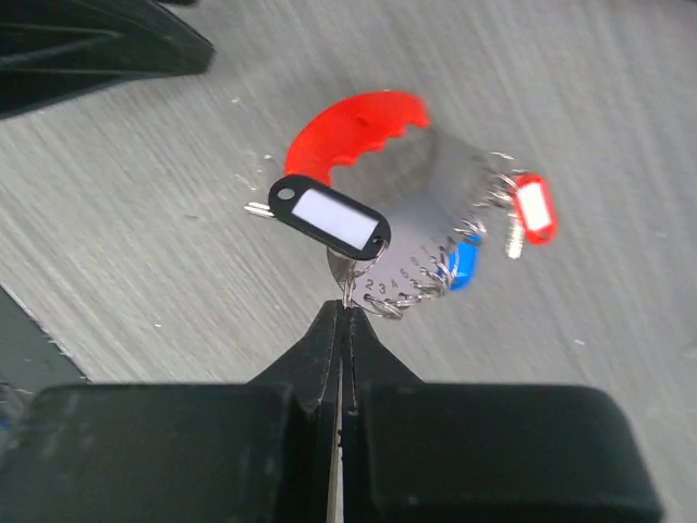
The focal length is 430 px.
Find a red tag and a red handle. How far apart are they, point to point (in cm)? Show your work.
Red tag: pixel (536, 229), depth ≈ 26.8 cm
Red handle: pixel (359, 124), depth ≈ 19.8 cm
Offset across the image ≈ 12.1 cm
Depth offset = 26.8 - 19.8 = 7.0 cm
Total distance = sqrt(offset across the image^2 + depth offset^2) = sqrt(12.1^2 + 7.0^2) = 14.0 cm
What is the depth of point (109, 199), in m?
0.240
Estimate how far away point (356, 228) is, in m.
0.156
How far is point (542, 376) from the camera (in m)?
0.304
